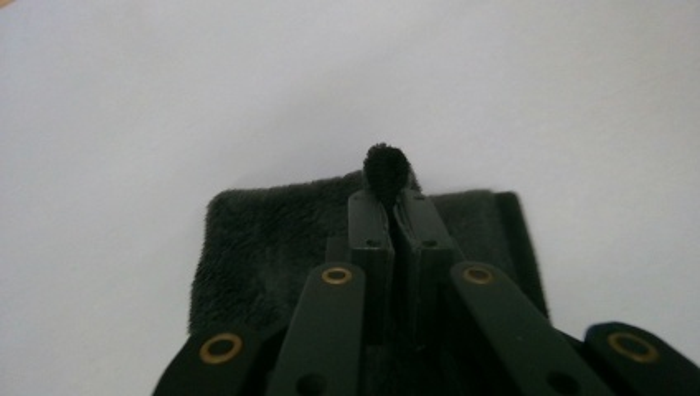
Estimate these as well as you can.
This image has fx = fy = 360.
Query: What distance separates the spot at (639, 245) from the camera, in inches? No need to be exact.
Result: roughly 6 in
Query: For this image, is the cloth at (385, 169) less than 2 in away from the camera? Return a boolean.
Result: false
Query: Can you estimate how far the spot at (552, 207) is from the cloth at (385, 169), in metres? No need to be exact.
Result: roughly 0.10 m
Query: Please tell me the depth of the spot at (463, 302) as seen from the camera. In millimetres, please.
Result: roughly 67 mm
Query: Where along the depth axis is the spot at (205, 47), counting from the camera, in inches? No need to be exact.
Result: roughly 9 in
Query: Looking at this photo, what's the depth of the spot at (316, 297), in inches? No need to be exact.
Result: roughly 3 in
